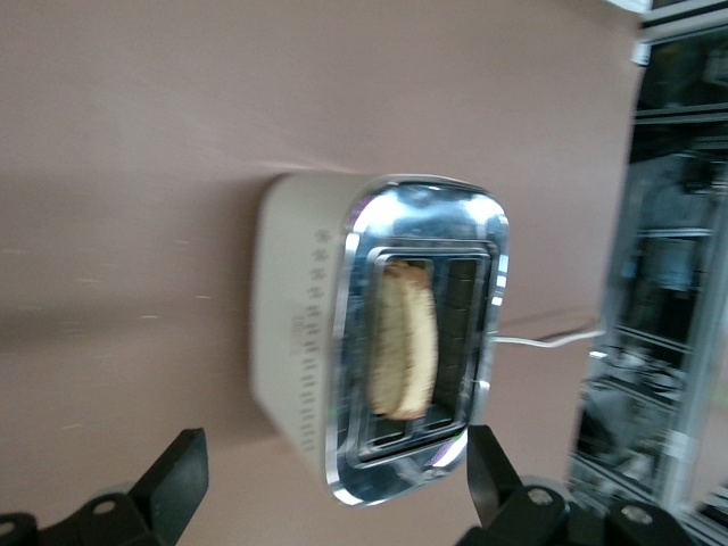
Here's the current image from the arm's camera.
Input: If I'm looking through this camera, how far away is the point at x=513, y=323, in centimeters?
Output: about 66.4 cm
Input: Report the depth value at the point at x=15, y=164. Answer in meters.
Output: about 0.315 m
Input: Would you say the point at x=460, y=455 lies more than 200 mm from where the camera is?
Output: yes
